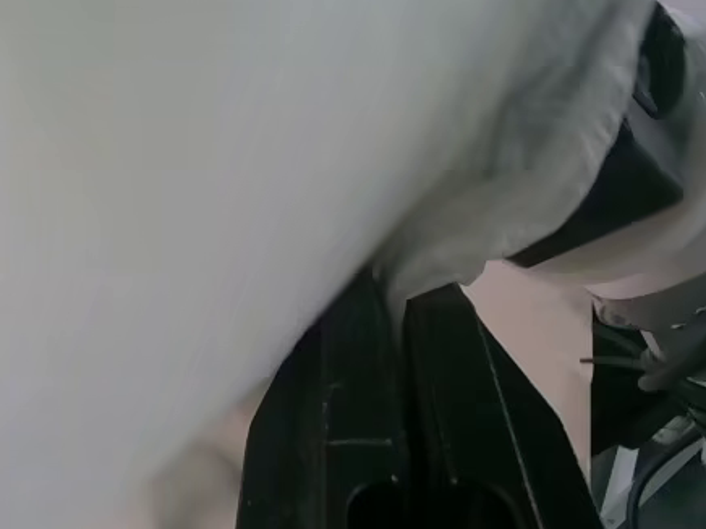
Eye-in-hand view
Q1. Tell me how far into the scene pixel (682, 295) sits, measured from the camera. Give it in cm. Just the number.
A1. 17.0

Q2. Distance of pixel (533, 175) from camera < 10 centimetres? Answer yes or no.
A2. Yes.

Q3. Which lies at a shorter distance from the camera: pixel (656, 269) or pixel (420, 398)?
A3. pixel (420, 398)

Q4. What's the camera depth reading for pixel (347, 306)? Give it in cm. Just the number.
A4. 7.3

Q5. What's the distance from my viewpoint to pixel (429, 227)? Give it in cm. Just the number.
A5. 8.2

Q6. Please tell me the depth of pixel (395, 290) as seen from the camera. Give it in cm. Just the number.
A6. 7.7

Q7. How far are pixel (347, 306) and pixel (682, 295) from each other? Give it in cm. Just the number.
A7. 13.0

